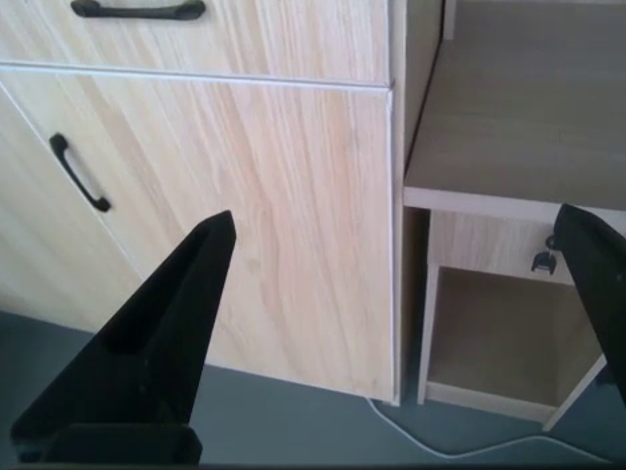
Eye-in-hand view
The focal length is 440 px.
Operator: I'd like the distance from the camera to the wooden cabinet at (x=259, y=152). Measure in centimetres. Round it. Just the number.
Robot: 46
Operator: please estimate depth for the spot at pixel (x=494, y=99)
Measure in centimetres. Round it. Just the number.
Robot: 51
Operator: what's the real distance the wooden cabinet at (x=259, y=152) to the spot at pixel (x=502, y=390)
Measure in centimetres. Round it. Just the number.
Robot: 69
Operator: Check whether the spot at pixel (x=212, y=56) lies at a greater depth than the spot at pixel (x=473, y=358). (yes/no)
Robot: no
Operator: How long would a straight line from the spot at pixel (x=138, y=34) to the spot at pixel (x=50, y=215) be in centimetres? Round it. Just the number.
Robot: 43
